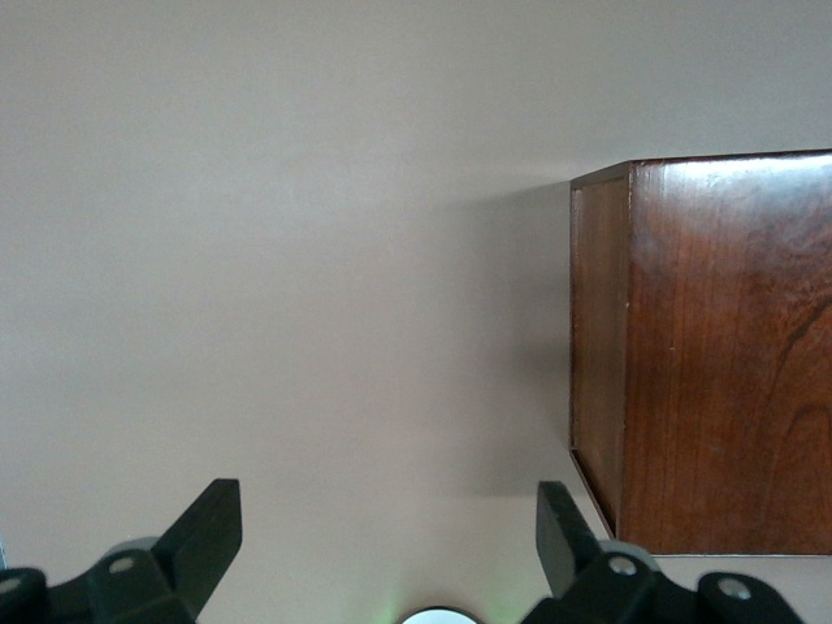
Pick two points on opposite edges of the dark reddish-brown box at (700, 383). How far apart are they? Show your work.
Real size ≈ 33.5 cm
Edge pixels: (700, 159), (700, 551)
Size in pixels = 551 - 159 = 392 px
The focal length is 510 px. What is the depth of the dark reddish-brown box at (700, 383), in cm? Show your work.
Distance from the camera = focal length × real size / size in pixels = 510 × 33.5 / 392 = 43.6 cm
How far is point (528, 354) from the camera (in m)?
0.636
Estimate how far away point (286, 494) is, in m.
0.697
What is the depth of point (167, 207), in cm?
63.3
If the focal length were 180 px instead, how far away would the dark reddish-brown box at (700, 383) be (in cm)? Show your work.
Distance from the camera = focal length × real size / size in pixels = 180 × 33.5 / 392 = 15.4 cm
